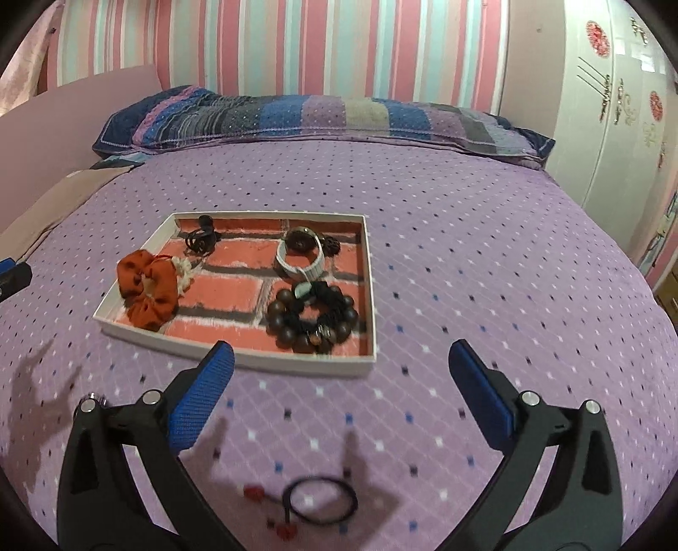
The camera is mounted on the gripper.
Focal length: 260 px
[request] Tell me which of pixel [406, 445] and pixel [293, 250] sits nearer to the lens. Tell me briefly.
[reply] Closer: pixel [406, 445]
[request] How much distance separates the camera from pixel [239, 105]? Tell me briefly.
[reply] Depth: 96.3 cm.
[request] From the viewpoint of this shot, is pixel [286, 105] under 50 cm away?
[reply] No.
